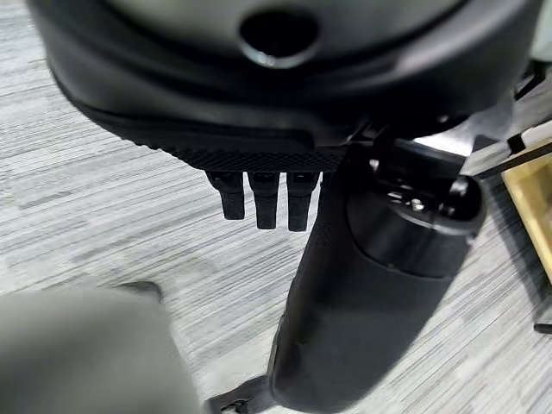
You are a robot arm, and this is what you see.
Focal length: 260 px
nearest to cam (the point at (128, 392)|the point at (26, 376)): The point at (26, 376)
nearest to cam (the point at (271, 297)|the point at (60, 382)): The point at (60, 382)
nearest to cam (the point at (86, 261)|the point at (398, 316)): The point at (398, 316)
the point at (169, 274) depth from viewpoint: 20 inches
